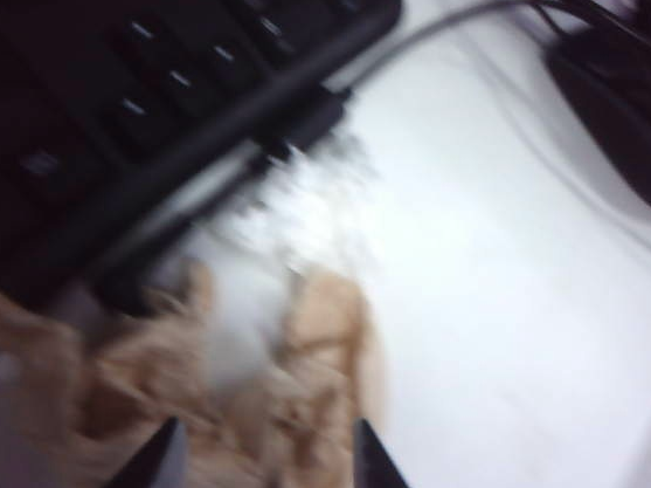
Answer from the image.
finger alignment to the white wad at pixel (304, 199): 0.4 centimeters to the right, 0.0 centimeters up.
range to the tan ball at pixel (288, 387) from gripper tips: 6.4 centimeters.
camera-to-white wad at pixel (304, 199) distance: 17.0 centimeters.
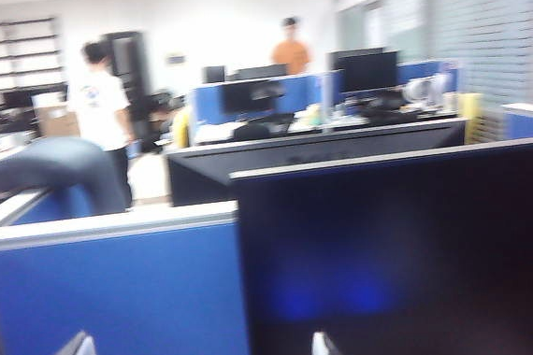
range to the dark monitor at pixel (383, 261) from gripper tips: 42.4 centimeters.
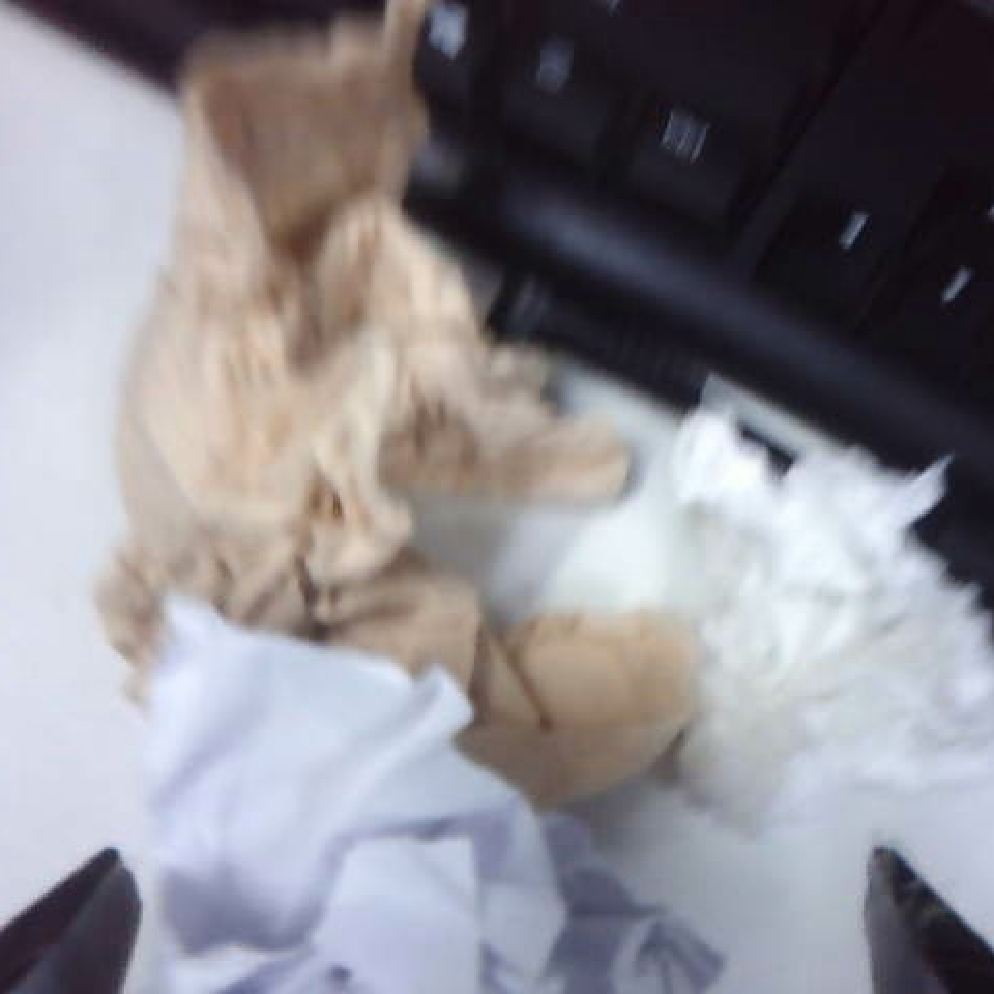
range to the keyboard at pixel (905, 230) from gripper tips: 11.9 centimeters.
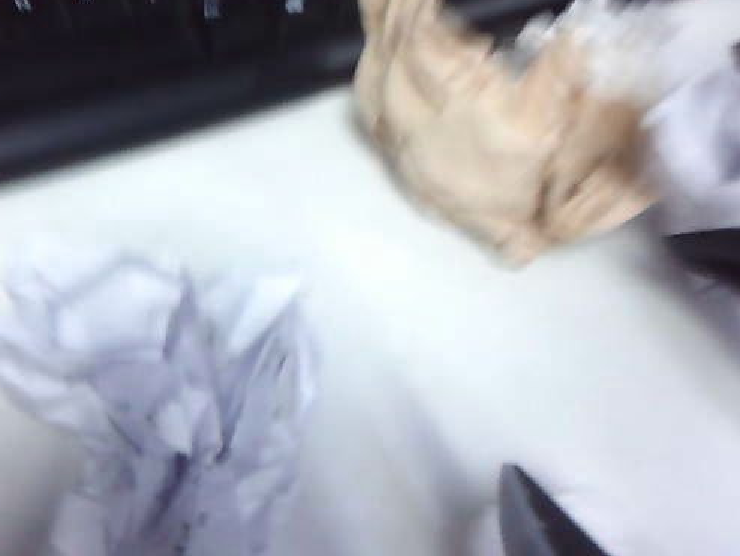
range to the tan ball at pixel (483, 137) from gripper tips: 12.1 centimeters.
